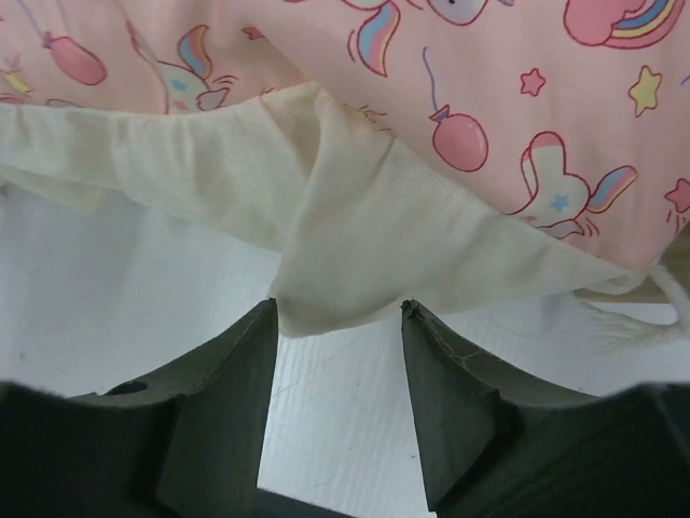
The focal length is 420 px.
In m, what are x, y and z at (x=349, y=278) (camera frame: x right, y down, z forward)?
(0.002, 0.007, 0.150)

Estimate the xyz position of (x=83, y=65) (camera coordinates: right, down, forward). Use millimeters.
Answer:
(-82, -61, 130)

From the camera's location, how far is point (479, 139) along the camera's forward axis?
106 millimetres

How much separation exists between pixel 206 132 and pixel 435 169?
75mm

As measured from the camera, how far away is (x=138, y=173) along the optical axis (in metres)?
0.155

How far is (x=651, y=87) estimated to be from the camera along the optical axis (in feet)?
0.333

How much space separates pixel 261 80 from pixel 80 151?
0.079 meters

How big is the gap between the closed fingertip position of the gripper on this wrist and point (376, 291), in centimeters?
1.5

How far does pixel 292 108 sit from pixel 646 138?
96 mm

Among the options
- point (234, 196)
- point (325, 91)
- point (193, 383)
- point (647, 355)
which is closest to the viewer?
point (193, 383)

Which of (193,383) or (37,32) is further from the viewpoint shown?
(37,32)

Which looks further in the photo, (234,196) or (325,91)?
(234,196)

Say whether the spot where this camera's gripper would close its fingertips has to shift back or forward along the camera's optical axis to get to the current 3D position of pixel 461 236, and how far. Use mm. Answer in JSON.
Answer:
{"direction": "back", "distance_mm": 22}

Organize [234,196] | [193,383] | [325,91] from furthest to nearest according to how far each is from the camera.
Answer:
[234,196], [325,91], [193,383]

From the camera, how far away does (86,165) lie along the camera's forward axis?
6.32 inches

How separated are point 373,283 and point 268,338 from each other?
0.044 m

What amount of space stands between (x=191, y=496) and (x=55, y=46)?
0.135 metres

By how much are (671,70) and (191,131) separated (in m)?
0.135

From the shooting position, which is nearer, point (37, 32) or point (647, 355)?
point (37, 32)

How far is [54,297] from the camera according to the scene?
0.291 m

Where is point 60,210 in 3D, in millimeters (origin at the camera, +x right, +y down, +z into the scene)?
(-202, -35, 296)

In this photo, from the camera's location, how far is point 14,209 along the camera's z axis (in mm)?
300

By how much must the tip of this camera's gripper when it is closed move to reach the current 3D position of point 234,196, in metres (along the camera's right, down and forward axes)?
(-0.038, -0.040, 0.002)

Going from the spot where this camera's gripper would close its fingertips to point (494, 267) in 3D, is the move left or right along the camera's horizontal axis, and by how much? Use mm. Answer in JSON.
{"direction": "right", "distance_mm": 50}

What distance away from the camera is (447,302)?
0.157m

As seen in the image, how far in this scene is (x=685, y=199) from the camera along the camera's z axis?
0.114m

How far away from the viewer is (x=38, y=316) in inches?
11.46
